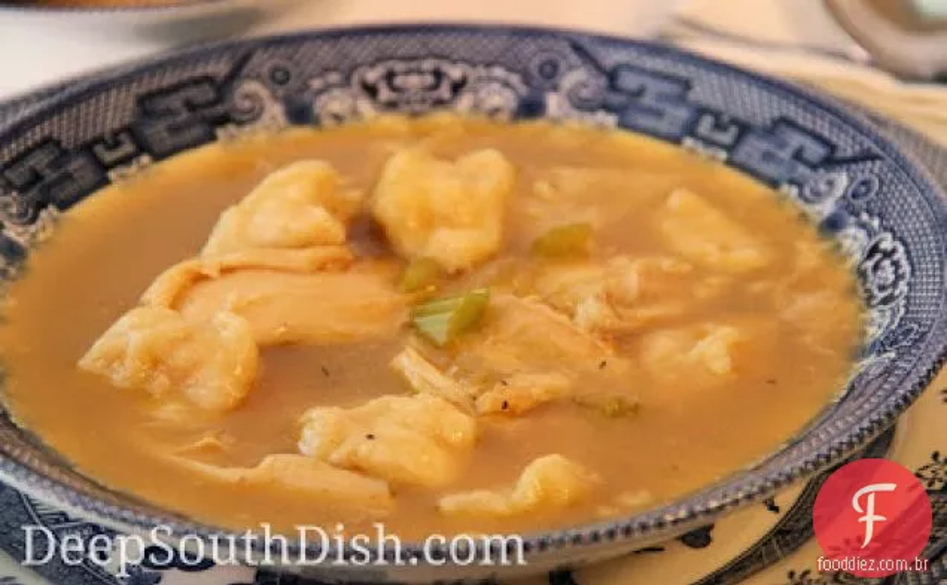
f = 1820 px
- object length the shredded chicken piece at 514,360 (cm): 4.7
